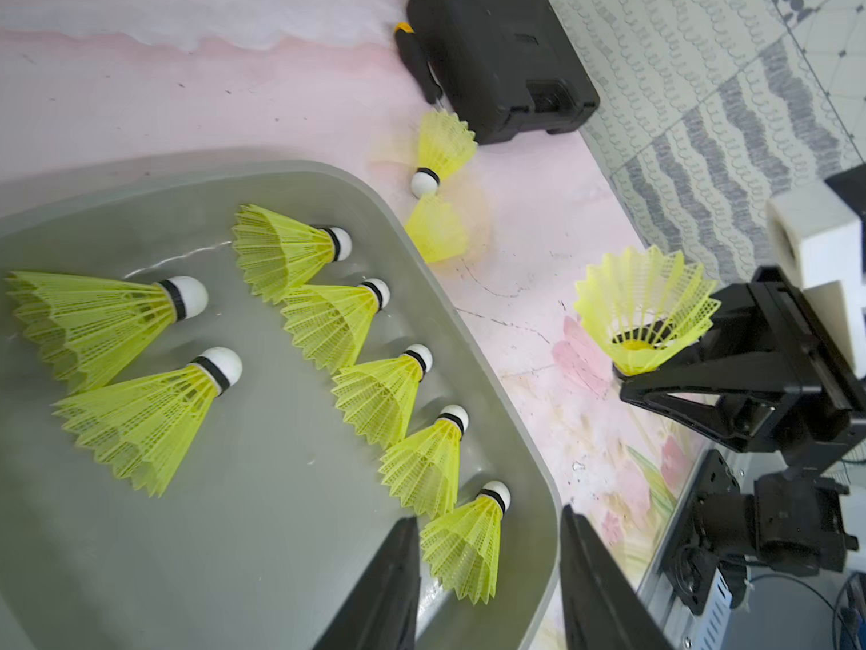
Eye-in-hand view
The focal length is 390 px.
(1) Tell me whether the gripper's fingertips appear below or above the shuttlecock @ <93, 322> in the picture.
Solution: Below.
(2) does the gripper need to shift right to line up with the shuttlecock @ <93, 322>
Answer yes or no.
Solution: No.
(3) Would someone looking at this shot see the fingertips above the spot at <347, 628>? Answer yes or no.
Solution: Yes.
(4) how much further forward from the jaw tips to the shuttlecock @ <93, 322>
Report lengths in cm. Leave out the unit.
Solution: 11
